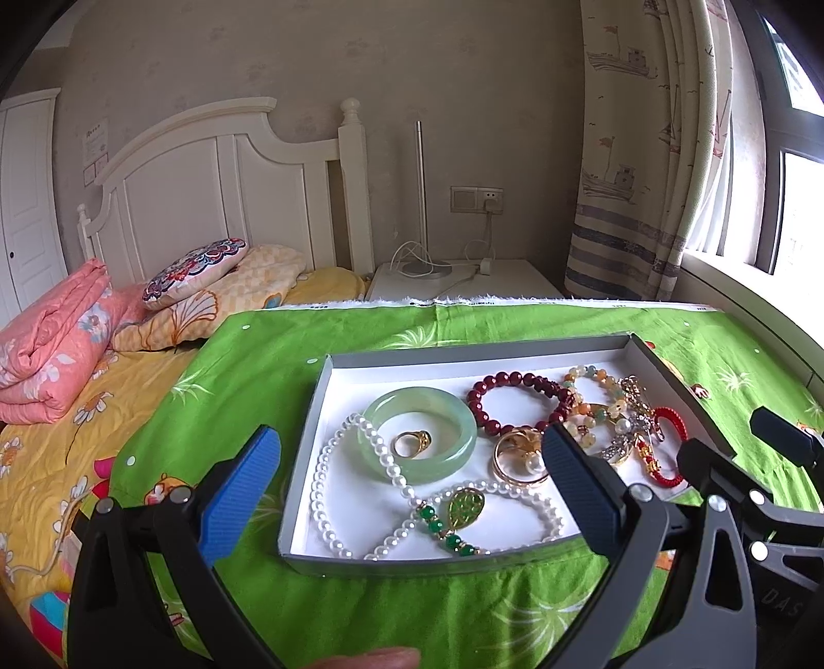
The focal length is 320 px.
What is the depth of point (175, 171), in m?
0.818
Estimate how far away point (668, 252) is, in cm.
46.4
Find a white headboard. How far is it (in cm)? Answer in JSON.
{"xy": [207, 175], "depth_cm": 84.4}
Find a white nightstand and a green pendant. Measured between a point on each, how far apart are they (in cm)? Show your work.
White nightstand: at (510, 277), depth ≈ 88.2 cm
Green pendant: at (467, 503), depth ≈ 16.1 cm
Difference across the image ≈ 37.6 cm
Depth difference = 88.2 − 16.1 = 72.1 cm
Total distance = √(difference across the image² + depth difference²) = √(37.6² + 72.1²) = 81.3 cm
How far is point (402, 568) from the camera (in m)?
0.113
